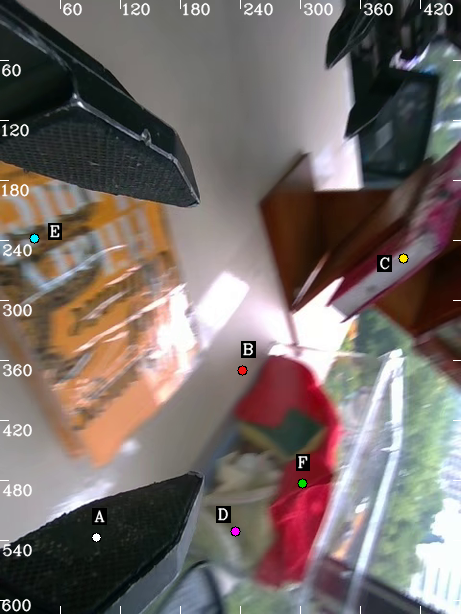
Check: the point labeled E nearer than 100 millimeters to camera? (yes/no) No
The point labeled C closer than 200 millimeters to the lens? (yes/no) No
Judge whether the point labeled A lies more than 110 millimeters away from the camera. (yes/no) No
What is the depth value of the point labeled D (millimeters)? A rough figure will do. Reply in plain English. Depth: 358 millimeters.
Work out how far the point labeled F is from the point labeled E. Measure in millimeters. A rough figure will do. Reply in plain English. approx 310 millimeters
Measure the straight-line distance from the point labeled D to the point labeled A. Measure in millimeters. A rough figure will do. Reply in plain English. About 335 millimeters, straight-line.
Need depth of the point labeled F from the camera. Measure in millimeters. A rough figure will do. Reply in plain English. Estimated at 357 millimeters.
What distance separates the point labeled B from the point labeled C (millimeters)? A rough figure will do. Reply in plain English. Roughly 232 millimeters.
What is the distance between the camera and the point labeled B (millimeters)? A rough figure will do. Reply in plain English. It's roughly 475 millimeters from the lens.
